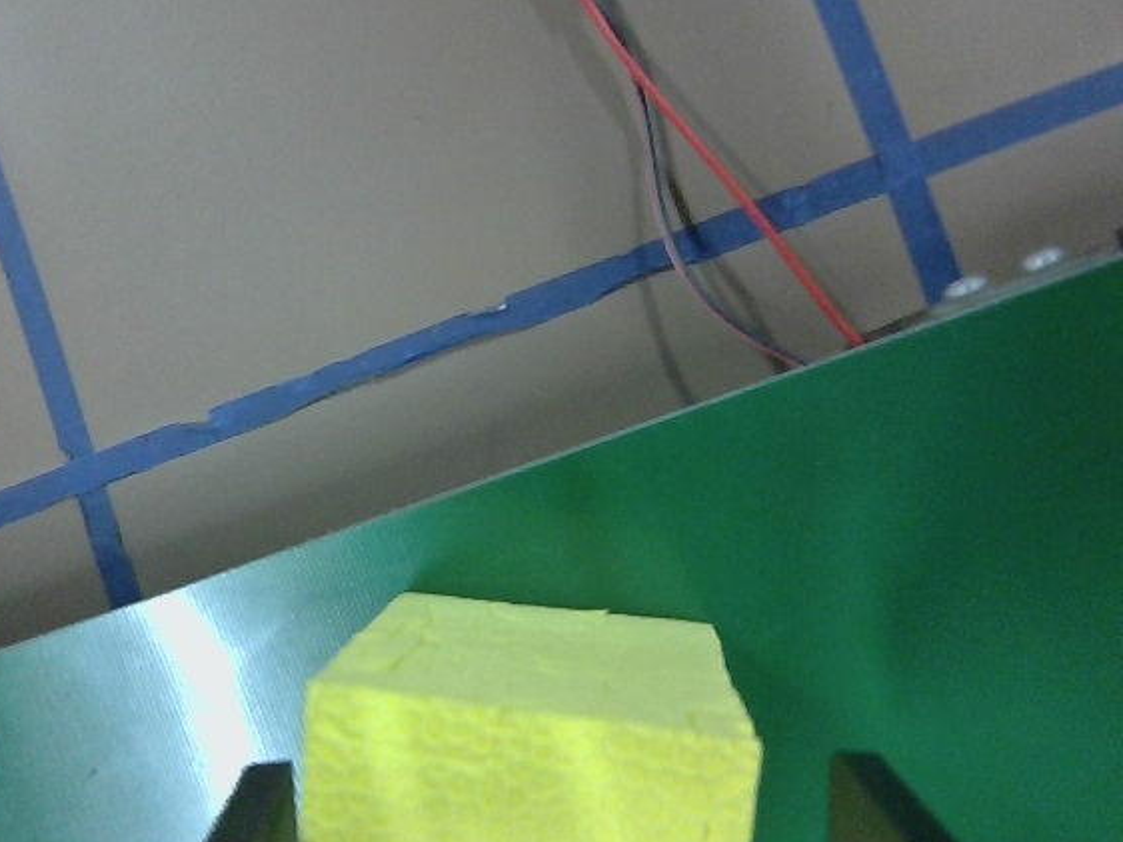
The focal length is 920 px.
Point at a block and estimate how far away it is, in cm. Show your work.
Position in the image: (520, 765)
Edge pixels: (306, 759), (760, 759)
Apparent size = 760 - 306 = 454 px
Actual size: about 6.6 cm
Depth = focal length * actual size / apparent size = 920 * 6.6 / 454 = 13.4 cm
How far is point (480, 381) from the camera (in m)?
0.251
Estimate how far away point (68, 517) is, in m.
0.270
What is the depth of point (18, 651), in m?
0.197
